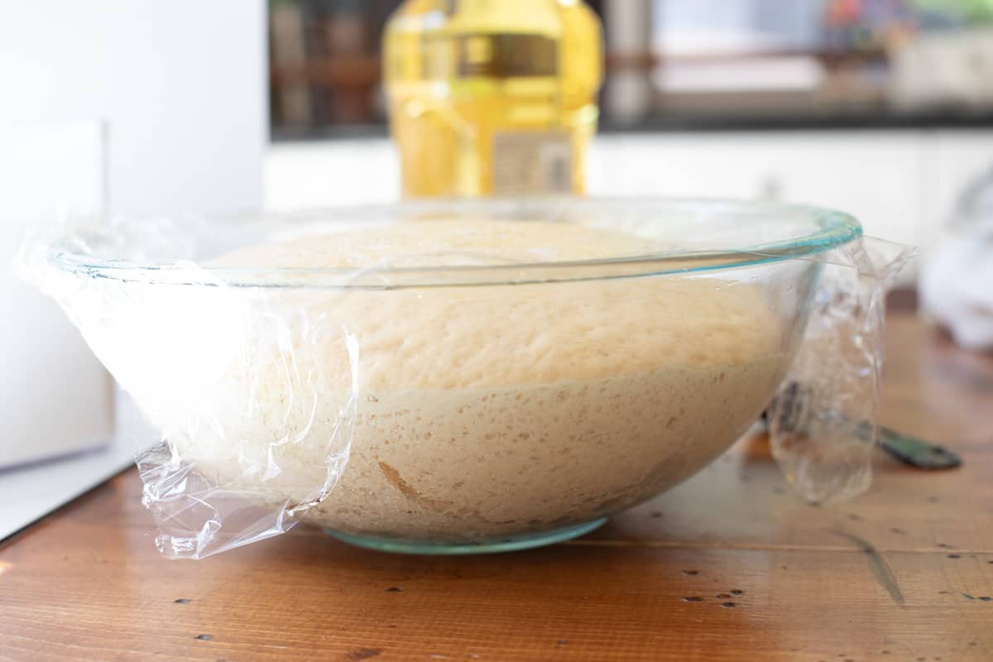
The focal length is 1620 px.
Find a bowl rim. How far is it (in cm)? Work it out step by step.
Position in the image: (477, 274)
Opposite edges: (54, 262), (858, 232)
Span in the image = √((858 − 54)² + (262 − 232)²) = 805 px
Physical span ≈ 25.8 cm
Distance = focal length × physical span ÷ span in the image = 1620 × 25.8 ÷ 805 = 51.9 cm
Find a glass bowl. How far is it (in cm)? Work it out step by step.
Position in the image: (445, 359)
Opposite edges: (111, 371), (796, 335)
Span in the image = √((796 − 111)² + (371 − 335)²) = 686 px
Physical span ≈ 22.3 cm
Distance = focal length × physical span ÷ span in the image = 1620 × 22.3 ÷ 686 = 52.7 cm
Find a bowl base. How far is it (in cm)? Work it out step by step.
Position in the image: (468, 547)
Opposite edges: (326, 533), (606, 519)
Span in the image = √((606 − 326)² + (533 − 519)²) = 280 px
Physical span ≈ 9.9 cm
Distance = focal length × physical span ÷ span in the image = 1620 × 9.9 ÷ 280 = 57.3 cm
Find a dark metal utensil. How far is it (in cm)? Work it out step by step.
Position in the image: (883, 438)
Opposite edges: (778, 396), (958, 466)
Span in the image = √((958 − 778)² + (466 − 396)²) = 193 px
Physical span ≈ 8.2 cm
Distance = focal length × physical span ÷ span in the image = 1620 × 8.2 ÷ 193 = 68.8 cm
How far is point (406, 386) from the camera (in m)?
0.506
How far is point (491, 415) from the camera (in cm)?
50.8
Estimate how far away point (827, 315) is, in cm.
64.7
